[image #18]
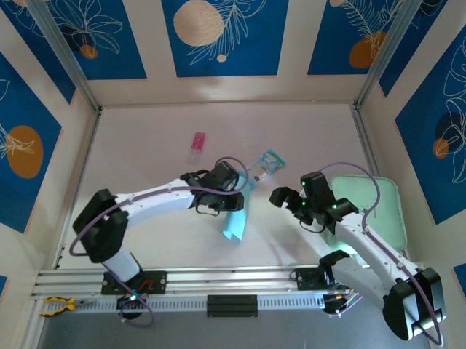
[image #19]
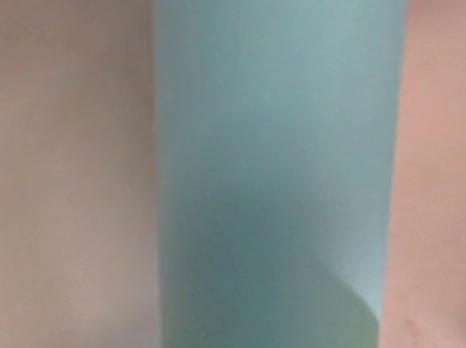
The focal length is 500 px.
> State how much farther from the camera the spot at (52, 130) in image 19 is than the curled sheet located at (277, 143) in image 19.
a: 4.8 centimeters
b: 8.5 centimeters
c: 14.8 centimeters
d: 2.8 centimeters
b
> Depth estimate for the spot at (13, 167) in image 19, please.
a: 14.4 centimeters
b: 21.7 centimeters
a
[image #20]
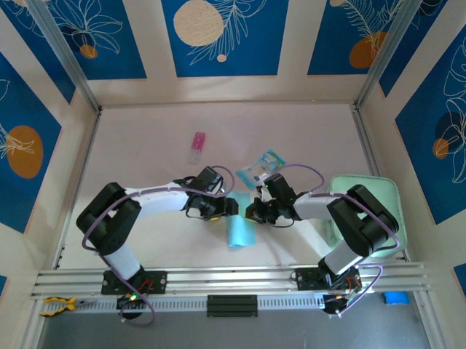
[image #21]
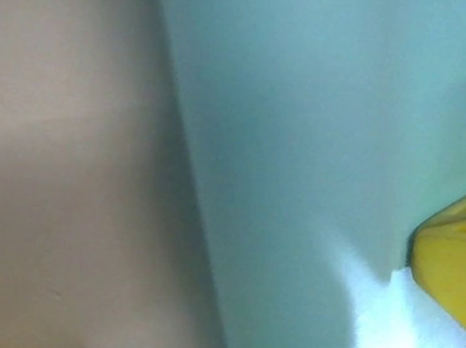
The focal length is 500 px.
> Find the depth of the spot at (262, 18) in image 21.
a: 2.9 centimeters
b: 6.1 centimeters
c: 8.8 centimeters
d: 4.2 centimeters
c
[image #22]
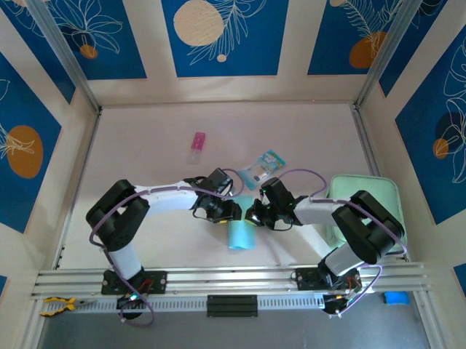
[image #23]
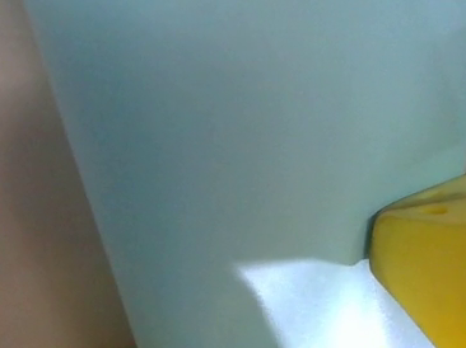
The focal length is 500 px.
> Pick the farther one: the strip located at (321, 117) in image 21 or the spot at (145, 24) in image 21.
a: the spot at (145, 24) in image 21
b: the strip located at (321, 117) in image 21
b
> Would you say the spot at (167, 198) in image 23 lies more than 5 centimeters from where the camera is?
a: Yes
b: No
a
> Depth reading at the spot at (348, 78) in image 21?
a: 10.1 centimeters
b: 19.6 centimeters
a
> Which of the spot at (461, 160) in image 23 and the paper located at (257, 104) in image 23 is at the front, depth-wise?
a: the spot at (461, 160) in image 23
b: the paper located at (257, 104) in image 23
b
